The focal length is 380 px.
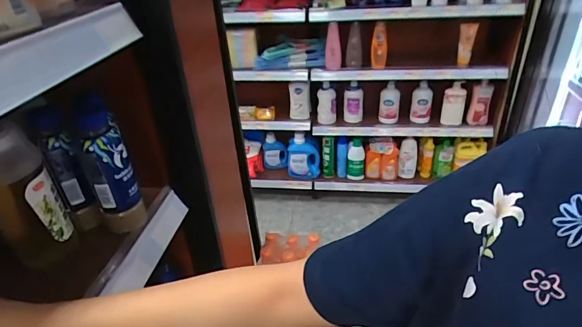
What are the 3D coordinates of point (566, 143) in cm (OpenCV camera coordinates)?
(15.4, -1.1, 21.1)

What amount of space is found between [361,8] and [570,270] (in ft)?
4.919

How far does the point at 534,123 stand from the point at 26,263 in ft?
6.547

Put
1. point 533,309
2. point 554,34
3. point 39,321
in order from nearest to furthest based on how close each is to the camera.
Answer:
1. point 533,309
2. point 39,321
3. point 554,34

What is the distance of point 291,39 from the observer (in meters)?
1.713

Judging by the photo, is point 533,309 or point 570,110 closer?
point 533,309

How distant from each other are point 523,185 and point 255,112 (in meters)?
1.977

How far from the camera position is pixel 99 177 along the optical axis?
459mm

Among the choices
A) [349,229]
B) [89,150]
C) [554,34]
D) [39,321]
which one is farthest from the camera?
[349,229]

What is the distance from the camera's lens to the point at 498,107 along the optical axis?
194.1cm

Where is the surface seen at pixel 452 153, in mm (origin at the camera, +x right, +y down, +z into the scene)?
(904, -58, 2125)

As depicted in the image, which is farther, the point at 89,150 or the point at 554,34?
the point at 554,34

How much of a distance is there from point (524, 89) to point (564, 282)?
6.283ft

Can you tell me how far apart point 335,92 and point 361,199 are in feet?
2.359

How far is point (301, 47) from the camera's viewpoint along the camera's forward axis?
1.870 metres

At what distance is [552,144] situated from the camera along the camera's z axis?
0.216 metres

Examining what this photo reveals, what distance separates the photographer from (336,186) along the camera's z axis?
2.283m

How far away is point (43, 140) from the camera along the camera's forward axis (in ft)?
1.471

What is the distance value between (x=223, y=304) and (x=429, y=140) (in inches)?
76.34

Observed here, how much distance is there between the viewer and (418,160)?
2178 mm

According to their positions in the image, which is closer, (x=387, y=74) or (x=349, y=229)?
(x=387, y=74)

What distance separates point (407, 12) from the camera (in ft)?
5.203

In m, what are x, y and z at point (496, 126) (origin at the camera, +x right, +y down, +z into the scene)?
(1.087, -0.198, 2.000)
